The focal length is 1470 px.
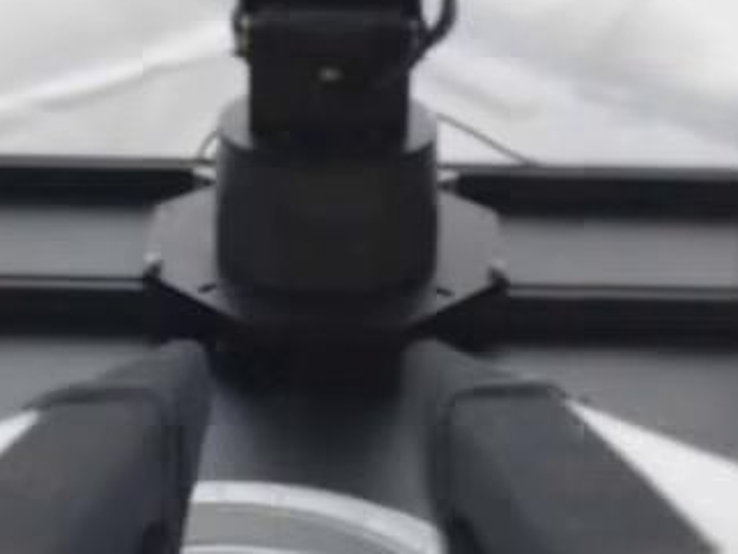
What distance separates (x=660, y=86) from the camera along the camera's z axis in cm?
102.7

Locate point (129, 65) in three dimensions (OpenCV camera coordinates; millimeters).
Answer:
(-165, -146, 1013)

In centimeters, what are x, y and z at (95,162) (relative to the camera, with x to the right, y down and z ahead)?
(-17.0, -7.2, 91.2)

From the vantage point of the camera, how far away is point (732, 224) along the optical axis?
0.921 meters

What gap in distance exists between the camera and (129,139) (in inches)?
39.46

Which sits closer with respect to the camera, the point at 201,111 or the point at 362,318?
the point at 362,318

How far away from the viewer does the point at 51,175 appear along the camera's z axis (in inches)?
35.69

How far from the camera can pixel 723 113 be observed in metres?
1.025

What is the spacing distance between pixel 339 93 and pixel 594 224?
0.870ft

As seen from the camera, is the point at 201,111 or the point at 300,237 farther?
the point at 201,111

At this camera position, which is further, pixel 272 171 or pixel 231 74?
pixel 231 74

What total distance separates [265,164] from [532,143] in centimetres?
35.4

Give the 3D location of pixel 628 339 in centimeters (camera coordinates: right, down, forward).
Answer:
(13.8, 3.3, 78.3)

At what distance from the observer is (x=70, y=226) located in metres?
0.864

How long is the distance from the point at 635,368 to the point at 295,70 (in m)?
0.233

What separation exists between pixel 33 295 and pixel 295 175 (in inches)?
6.36

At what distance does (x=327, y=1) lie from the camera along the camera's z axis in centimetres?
68.5

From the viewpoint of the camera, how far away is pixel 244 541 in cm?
60.0

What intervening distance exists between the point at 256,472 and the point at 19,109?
0.447 m

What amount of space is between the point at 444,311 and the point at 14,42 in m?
0.420

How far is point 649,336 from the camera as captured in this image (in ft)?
2.582
